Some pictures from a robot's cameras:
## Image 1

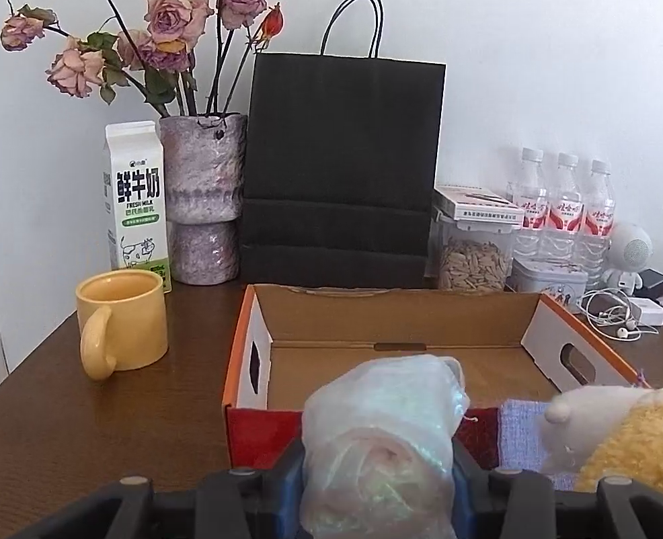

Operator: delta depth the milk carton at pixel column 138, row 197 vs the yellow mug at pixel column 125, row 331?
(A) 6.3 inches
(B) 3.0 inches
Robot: A
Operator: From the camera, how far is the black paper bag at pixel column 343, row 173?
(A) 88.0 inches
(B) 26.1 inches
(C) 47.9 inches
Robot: B
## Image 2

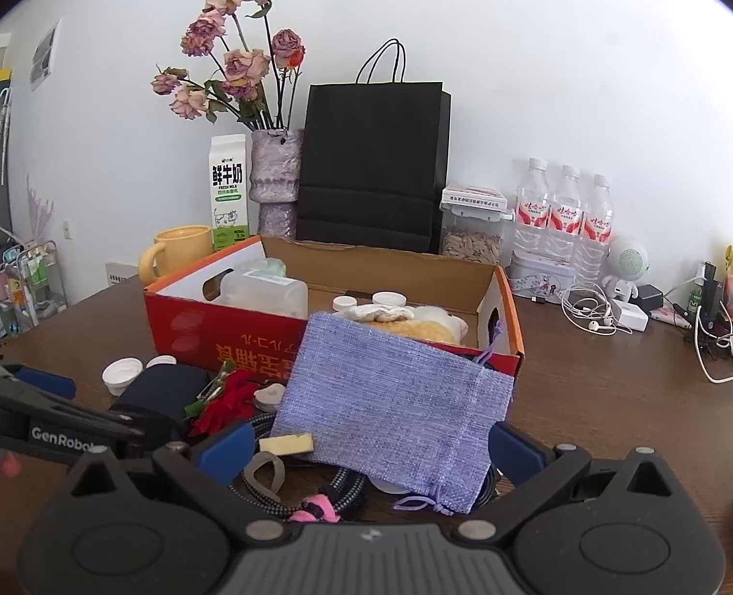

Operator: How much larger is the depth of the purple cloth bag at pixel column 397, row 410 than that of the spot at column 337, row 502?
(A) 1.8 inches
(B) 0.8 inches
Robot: A
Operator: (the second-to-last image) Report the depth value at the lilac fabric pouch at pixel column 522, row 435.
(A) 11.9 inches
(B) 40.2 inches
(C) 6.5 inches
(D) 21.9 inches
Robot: A
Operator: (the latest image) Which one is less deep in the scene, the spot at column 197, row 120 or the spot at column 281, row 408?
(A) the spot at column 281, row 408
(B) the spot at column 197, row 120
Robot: A
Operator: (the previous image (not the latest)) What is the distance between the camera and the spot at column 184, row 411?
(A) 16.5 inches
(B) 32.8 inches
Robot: A
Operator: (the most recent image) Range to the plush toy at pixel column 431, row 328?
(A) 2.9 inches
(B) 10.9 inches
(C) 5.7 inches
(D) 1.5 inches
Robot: B
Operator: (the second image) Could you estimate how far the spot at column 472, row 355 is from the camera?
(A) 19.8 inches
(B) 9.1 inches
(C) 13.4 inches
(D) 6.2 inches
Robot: B
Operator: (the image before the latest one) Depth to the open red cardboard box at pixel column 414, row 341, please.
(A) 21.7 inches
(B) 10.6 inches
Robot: A
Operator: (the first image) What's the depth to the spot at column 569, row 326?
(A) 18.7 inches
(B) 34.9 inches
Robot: A
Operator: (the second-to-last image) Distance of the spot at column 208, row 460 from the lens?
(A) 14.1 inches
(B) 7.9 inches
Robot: A
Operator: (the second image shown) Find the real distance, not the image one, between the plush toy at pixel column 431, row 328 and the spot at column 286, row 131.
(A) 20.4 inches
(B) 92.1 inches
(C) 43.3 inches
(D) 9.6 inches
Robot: A
